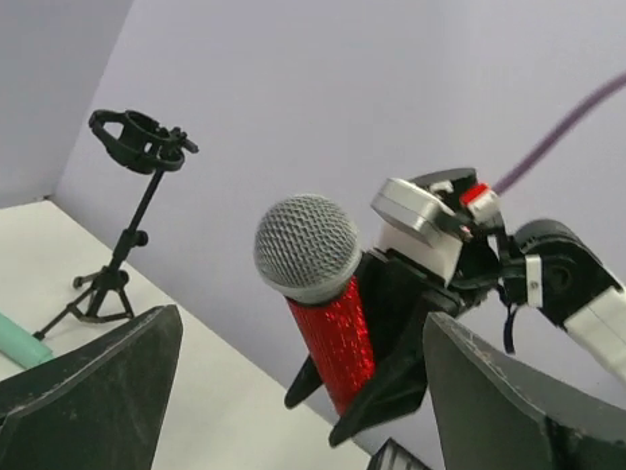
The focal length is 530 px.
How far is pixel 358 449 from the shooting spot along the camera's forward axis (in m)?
0.822

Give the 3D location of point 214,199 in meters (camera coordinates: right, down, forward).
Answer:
(-0.161, -0.057, 0.874)

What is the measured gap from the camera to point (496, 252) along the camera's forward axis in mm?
424

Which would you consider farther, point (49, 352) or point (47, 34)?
point (47, 34)

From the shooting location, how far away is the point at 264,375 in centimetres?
85.0

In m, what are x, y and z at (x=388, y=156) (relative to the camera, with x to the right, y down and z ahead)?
(0.110, -0.113, 0.777)

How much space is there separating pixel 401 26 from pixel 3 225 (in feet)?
2.155

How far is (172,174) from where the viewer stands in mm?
885

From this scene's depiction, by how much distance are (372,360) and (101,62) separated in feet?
2.391

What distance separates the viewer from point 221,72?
82.4 cm

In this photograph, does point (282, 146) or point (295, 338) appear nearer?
point (282, 146)

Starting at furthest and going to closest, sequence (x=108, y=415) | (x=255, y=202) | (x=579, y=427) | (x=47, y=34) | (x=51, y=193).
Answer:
1. (x=51, y=193)
2. (x=255, y=202)
3. (x=47, y=34)
4. (x=108, y=415)
5. (x=579, y=427)

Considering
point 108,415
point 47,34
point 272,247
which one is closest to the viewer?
point 108,415

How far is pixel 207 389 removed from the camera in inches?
29.58

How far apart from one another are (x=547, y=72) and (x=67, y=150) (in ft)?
2.527

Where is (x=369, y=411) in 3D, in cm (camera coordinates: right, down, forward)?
(3.8, 11.9, 35.1)

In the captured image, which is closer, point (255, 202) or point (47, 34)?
point (47, 34)

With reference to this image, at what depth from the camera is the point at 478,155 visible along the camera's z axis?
0.740 m

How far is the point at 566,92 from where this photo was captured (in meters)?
0.692

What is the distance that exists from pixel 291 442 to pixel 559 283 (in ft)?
1.627

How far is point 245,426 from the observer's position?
73.2cm

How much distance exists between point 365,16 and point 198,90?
0.281 meters

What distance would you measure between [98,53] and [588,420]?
2.991 feet
